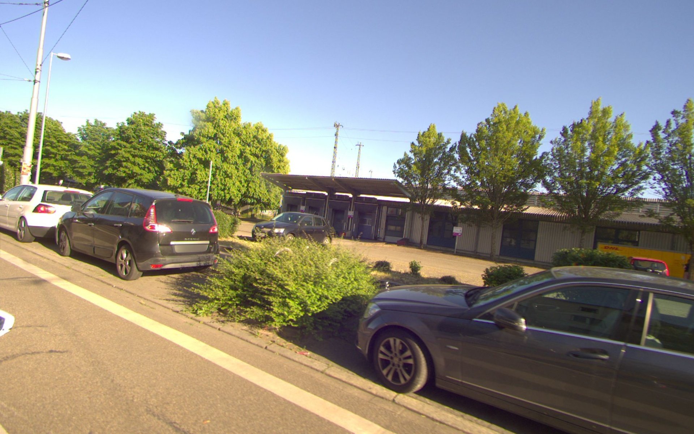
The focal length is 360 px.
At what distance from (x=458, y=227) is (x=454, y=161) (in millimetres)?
7118

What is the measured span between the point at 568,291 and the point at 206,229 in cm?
625

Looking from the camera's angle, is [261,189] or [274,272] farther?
[261,189]

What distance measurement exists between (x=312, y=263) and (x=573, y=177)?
68.4ft

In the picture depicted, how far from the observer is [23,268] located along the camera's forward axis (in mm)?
6490

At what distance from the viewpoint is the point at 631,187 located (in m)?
20.9

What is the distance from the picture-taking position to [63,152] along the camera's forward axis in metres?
47.2

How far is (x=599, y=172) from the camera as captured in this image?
20912 millimetres

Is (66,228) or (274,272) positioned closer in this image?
(274,272)

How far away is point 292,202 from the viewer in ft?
127

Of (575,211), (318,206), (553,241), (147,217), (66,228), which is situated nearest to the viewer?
(147,217)

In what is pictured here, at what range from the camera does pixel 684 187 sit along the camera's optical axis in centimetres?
1867

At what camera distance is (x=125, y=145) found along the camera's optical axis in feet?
146

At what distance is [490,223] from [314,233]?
743 inches

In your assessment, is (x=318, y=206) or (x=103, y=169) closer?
(x=318, y=206)

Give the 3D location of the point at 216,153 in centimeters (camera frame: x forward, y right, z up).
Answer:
(4262, -1577, 843)

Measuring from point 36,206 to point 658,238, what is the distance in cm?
3142

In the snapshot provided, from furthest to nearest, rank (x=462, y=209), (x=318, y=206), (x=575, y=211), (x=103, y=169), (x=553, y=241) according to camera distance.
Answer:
(x=103, y=169) > (x=318, y=206) > (x=462, y=209) > (x=553, y=241) > (x=575, y=211)

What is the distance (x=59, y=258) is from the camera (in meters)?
7.71

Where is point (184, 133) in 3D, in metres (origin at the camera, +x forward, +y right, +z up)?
(44.77, -20.55, 11.27)

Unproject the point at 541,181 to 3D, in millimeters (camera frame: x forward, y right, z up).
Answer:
(24885, 13463, 3028)

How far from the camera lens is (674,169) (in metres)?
20.6

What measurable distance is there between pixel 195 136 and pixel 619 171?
129ft
